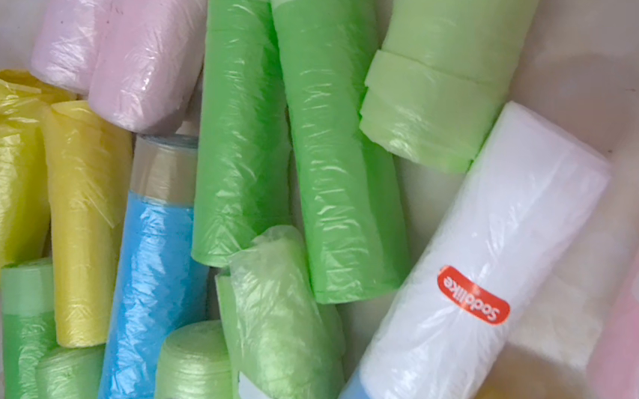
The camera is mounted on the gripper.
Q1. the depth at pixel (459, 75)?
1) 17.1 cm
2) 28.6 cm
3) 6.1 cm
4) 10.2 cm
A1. 1

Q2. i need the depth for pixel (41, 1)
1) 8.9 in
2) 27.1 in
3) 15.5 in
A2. 3

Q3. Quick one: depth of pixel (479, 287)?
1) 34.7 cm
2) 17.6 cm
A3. 2

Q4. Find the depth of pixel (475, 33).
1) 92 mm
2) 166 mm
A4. 2

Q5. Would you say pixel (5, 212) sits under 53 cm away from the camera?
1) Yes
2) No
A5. 1

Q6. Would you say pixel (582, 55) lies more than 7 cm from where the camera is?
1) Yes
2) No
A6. 1

